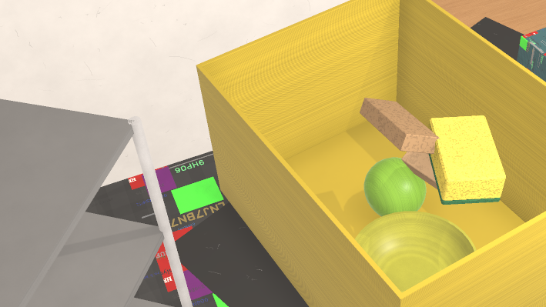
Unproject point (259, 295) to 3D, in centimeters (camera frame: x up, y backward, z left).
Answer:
(-17.4, -95.7, 1.7)

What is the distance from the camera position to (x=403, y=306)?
68.8 centimetres

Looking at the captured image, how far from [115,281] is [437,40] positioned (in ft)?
1.656

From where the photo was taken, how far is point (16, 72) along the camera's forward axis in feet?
3.884

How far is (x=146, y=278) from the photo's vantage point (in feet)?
3.250

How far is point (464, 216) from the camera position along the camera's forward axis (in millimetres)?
1014

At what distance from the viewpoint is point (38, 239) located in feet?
2.067

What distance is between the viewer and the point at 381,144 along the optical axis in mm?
1121

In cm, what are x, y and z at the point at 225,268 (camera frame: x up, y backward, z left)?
(-14.6, -99.1, 6.0)

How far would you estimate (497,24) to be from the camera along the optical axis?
1.301 metres

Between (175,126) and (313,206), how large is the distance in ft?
2.085

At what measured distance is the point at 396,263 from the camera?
3.169ft

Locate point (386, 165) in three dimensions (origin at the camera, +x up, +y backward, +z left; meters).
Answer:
(-0.014, -0.984, -0.141)

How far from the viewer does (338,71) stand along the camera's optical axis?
106.3cm
